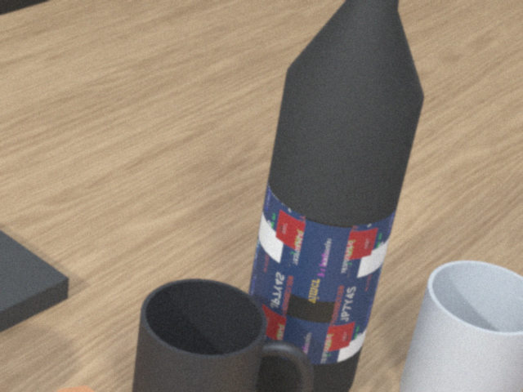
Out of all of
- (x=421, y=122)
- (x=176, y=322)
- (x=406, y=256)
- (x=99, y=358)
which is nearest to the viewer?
(x=176, y=322)

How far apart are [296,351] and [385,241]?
9.7cm

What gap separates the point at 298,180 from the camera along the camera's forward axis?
2.209 ft

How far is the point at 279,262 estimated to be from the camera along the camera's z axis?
0.708m

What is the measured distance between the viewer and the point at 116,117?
1083 mm

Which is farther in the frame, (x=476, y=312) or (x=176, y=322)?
(x=476, y=312)

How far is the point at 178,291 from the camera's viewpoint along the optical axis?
695 millimetres

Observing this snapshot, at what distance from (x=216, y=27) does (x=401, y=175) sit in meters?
0.676

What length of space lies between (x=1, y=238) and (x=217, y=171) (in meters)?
0.248

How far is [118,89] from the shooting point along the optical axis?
1.136 m

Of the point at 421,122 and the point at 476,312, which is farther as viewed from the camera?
the point at 421,122

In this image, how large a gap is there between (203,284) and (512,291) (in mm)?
233

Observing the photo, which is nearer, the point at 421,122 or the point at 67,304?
the point at 67,304

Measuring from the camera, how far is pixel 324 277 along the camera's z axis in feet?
2.296

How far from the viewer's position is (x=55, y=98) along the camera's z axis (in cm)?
109.8

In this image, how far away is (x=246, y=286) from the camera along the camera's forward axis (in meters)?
0.872

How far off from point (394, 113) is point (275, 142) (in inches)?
3.38

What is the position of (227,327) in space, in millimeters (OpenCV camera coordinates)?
(-22, 87, 710)

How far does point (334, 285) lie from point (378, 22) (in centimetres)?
17.6

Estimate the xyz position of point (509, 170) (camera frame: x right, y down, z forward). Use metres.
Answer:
(0.255, -0.027, 1.109)

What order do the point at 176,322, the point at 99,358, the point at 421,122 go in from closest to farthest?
1. the point at 176,322
2. the point at 99,358
3. the point at 421,122

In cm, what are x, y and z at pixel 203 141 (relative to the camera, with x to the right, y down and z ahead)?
(-5.8, -5.4, 106.6)

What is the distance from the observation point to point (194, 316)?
711 mm
